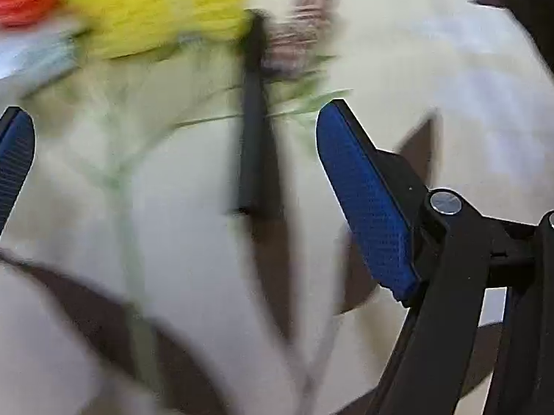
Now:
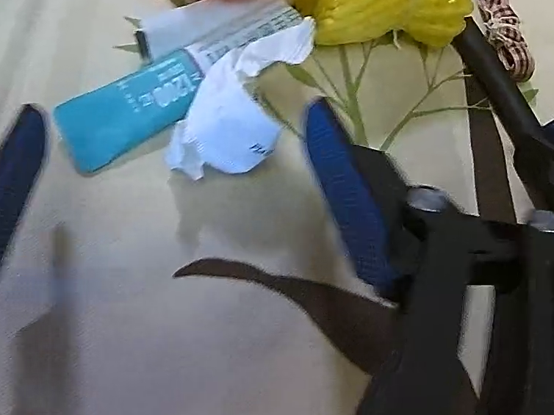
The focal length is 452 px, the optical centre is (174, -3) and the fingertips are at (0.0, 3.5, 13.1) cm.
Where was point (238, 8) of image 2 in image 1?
[24, 37]
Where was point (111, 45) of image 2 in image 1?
out of view
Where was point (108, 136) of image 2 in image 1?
out of view
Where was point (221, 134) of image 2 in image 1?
out of view
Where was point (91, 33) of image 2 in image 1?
out of view
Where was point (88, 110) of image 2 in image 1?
out of view
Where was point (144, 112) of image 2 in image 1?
out of view
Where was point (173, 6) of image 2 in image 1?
out of view
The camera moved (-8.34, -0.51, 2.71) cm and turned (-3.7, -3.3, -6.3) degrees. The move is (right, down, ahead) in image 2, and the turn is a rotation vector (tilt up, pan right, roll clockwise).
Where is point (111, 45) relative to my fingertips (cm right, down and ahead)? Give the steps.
In image 1: out of view, so can't triangulate
Depth ≈ 17.3 cm
Right of the camera = (x − centre x) × depth / focal length = (111 − 174) × 17.3 / 452 = -2.4 cm
Down from the camera = (y − centre y) × depth / focal length = (45 − (-3)) × 17.3 / 452 = 1.8 cm
From the fingertips = (right, down, depth) − fingertips = (-2.4, 1.8, 17.3) − (0.0, 3.5, 13.1) = (-2.4, -1.7, 4.2) cm
Between the fingers? no
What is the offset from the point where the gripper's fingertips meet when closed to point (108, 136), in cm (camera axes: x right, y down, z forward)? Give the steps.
In image 1: out of view, so can't triangulate
Depth ≈ 13.8 cm
Right of the camera ≈ -2.1 cm
Down from the camera ≈ 4.4 cm
From the fingertips = (right, down, depth) − fingertips = (-2.1, 4.4, 13.8) − (0.0, 3.5, 13.1) = (-2.1, 0.9, 0.7) cm
Between the fingers? maybe
